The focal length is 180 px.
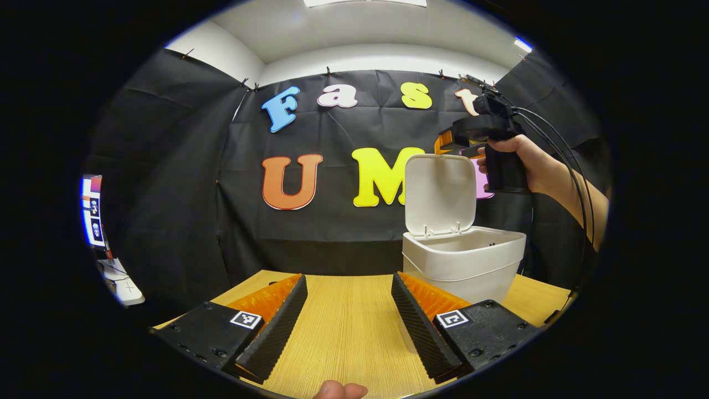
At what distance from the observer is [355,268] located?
70.4cm

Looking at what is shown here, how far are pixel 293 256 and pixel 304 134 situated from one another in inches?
26.39

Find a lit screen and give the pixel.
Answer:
[91,213]

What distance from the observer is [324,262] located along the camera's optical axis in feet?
2.321

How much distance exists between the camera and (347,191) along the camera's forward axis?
0.774 metres

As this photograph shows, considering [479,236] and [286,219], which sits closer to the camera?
[479,236]

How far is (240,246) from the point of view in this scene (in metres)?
0.702

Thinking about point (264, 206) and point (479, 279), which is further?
point (264, 206)

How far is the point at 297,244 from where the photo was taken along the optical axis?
71.2 cm

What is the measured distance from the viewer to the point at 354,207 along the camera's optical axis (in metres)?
0.759

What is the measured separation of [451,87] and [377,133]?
74.1 cm

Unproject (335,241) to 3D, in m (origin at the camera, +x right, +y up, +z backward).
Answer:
(-0.069, -0.186, -0.714)

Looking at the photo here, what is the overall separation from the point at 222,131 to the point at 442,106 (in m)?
1.272

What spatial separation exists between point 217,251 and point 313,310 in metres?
0.572

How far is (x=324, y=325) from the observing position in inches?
13.36

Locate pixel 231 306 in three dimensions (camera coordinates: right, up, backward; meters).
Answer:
(-0.075, -0.073, -0.071)

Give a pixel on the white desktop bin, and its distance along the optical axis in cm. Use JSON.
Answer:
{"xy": [464, 266], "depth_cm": 17.4}

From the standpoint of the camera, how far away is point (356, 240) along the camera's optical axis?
72.5 centimetres

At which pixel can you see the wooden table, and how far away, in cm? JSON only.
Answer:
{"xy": [343, 332], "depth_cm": 31.1}
